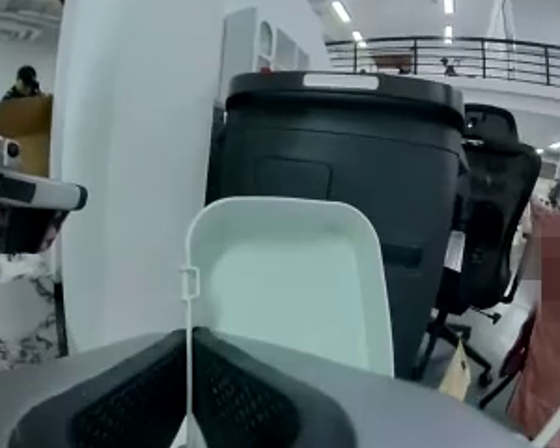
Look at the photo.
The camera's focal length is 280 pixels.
### 4 m: is the surface at (284, 15) farther than that from the camera? Yes or no?
No

### What is the depth value of the soap dish at (290, 279)? Tell me briefly.
Around 0.145 m.

### Estimate the distance that separates the soap dish at (290, 279) and the surface at (368, 99). Tell me briefly.
roughly 0.436 m

### Which one's further back, the surface at (152, 55) or the surface at (448, 172)? Tell me briefly.
The surface at (448, 172) is deeper.

### Please report the distance between the lens and the surface at (398, 236). Tell me briefly.
0.551 m or so.

### Which is the far one, the surface at (292, 238) or the surface at (252, 182)? Tell me briefly.
The surface at (252, 182) is further.

### the depth at the surface at (368, 99)? Tell me briefly.
Approximately 0.475 m.

